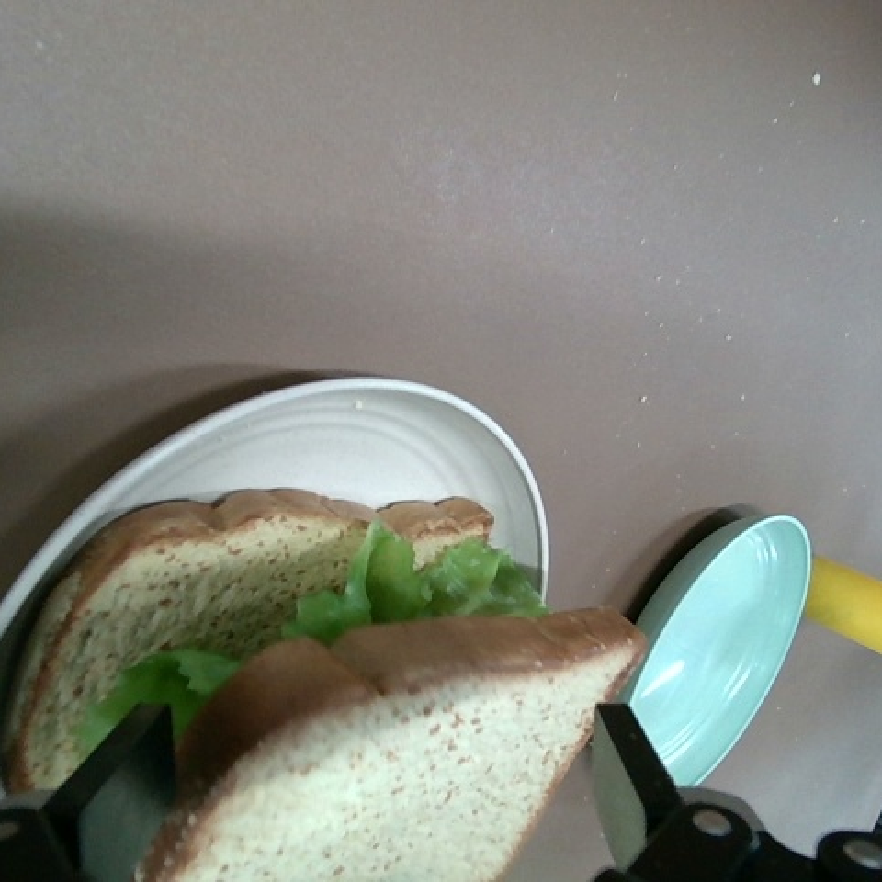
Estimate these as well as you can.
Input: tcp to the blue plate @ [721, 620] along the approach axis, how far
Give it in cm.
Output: 30.7 centimetres
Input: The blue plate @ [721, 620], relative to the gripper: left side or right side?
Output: Right
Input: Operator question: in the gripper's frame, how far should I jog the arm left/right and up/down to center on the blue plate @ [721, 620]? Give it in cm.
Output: Right by 20.5 centimetres, down by 8.0 centimetres
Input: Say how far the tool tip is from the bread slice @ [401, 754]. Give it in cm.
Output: 1.1 centimetres
